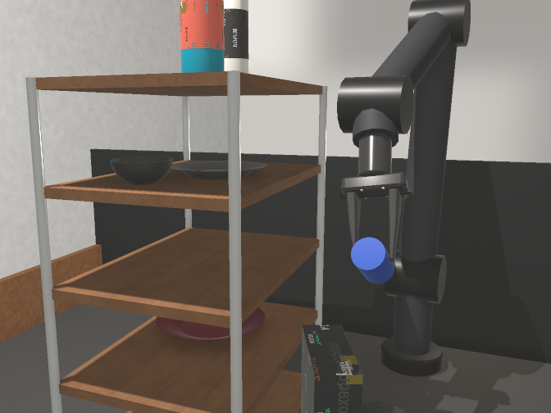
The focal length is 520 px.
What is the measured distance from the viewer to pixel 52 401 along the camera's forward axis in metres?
0.726

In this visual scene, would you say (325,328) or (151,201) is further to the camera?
(325,328)

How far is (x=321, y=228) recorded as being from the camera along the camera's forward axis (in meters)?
0.983

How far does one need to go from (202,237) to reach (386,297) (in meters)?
0.503

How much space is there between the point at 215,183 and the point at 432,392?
629mm

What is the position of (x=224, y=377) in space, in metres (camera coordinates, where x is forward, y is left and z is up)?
(0.754, 0.074, -0.247)

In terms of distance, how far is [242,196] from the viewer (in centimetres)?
61.1

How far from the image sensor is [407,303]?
1084 millimetres

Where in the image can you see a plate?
(214, 167)

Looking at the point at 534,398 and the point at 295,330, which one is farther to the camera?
the point at 534,398

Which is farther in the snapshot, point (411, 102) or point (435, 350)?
point (435, 350)

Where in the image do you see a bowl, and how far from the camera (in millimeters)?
(142, 169), 676 millimeters

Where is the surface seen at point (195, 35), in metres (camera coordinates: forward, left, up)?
(0.692, 0.106, 0.227)

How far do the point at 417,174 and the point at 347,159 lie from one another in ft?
0.662

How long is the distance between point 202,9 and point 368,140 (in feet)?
1.117

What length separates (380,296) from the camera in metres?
1.258

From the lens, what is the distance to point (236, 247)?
59.1 centimetres

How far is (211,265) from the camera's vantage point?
81.9 centimetres

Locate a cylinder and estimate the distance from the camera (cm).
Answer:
(372, 260), 76.7 cm

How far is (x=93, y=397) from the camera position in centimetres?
70.7
